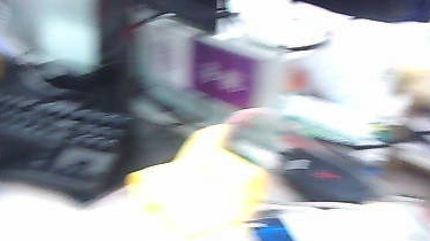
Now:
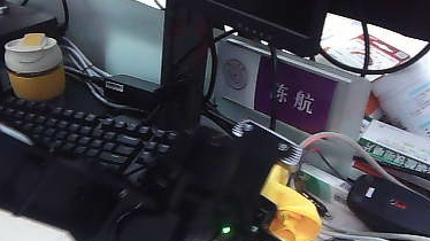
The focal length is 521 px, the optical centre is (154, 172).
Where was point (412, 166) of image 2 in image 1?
[338, 138]
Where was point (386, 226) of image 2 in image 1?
[315, 195]
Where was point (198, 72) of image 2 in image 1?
[129, 54]
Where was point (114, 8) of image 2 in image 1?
out of view
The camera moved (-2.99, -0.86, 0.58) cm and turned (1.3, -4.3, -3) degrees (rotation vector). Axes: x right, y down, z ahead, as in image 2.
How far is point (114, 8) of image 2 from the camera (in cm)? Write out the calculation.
Same point in image 1: out of view, so can't triangulate
Estimated depth ≈ 86.4 cm
